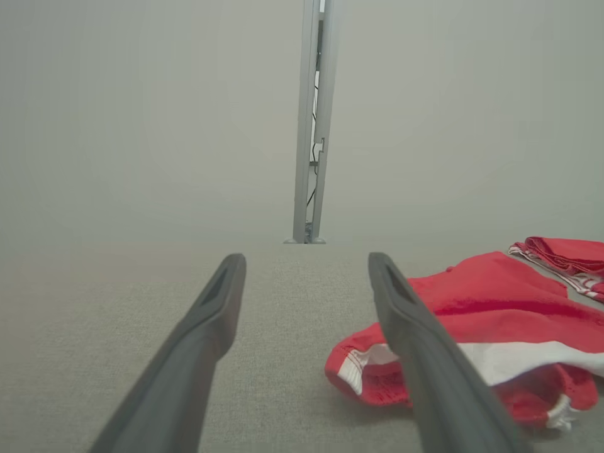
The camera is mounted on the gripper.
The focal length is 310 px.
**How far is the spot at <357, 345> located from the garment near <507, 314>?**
13.1 centimeters

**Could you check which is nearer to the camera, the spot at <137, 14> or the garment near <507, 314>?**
The garment near <507, 314>

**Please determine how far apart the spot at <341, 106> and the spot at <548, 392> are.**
64.9 centimeters

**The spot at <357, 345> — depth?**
19.8 centimeters

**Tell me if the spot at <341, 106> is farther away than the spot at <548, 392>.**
Yes

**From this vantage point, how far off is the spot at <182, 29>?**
62.0 centimeters

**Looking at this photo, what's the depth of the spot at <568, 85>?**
71.8 centimeters

